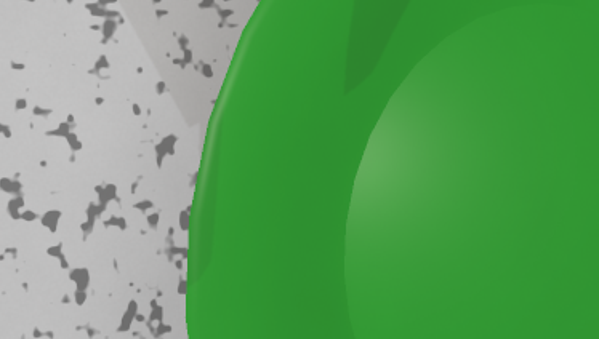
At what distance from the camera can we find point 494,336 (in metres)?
0.236

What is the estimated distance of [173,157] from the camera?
0.193 meters

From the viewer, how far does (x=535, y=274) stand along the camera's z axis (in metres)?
0.242

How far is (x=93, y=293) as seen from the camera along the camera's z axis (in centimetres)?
18.6

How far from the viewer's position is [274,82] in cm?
18.4

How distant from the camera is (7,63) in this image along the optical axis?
0.570 ft

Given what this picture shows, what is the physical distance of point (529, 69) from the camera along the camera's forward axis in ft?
0.778

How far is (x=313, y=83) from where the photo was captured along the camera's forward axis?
0.637 feet

